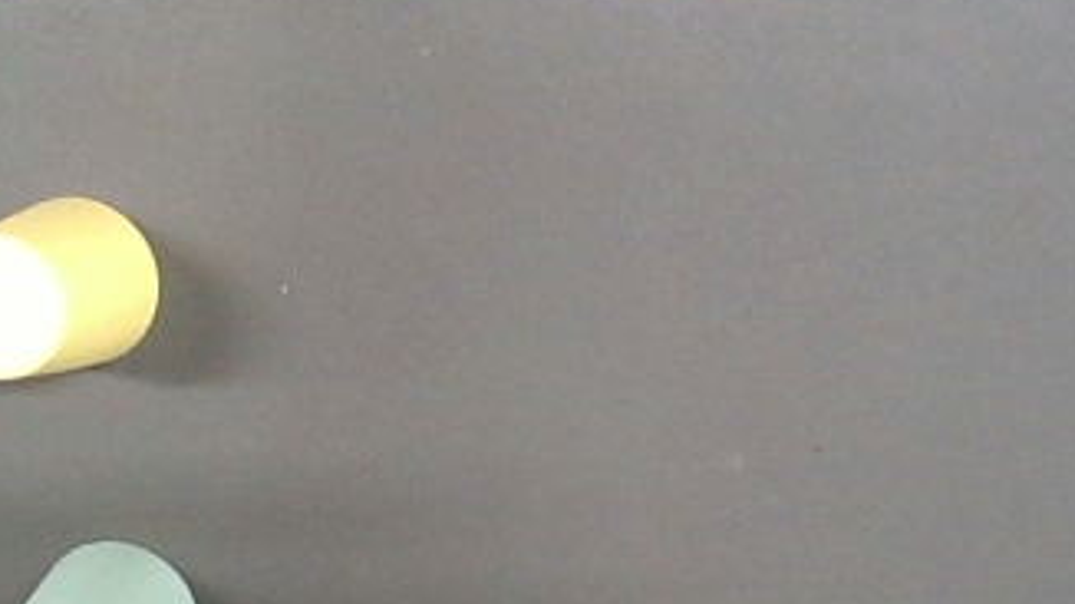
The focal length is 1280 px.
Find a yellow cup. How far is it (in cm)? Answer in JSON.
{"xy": [57, 288], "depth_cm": 49.4}
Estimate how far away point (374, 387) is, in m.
0.58
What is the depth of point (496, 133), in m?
0.56
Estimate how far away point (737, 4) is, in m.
0.54
